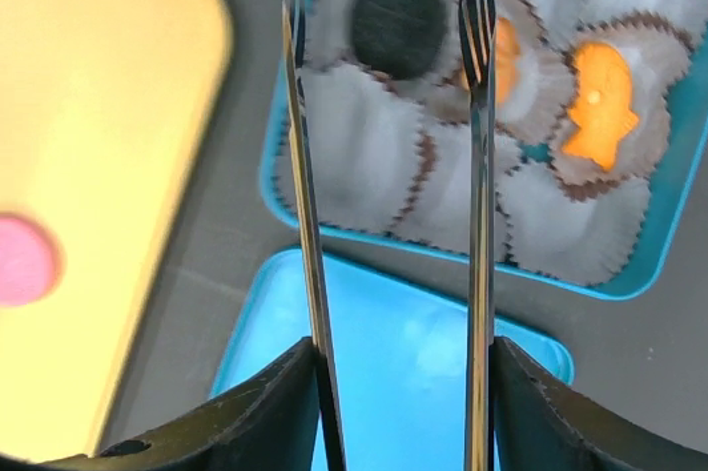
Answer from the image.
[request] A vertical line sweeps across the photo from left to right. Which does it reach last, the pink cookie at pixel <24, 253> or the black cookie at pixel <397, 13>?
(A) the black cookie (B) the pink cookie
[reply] A
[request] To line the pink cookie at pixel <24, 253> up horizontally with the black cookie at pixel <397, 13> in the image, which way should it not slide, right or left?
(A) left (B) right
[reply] A
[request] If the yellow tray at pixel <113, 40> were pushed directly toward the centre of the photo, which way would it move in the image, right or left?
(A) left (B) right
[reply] B
